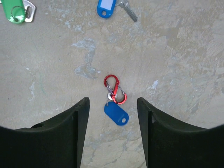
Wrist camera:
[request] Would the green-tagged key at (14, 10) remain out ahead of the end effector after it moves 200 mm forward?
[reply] no
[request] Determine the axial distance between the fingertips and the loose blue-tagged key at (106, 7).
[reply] About 113 mm along the axis.
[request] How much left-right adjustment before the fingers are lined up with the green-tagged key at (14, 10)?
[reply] Close to 120 mm to the left.
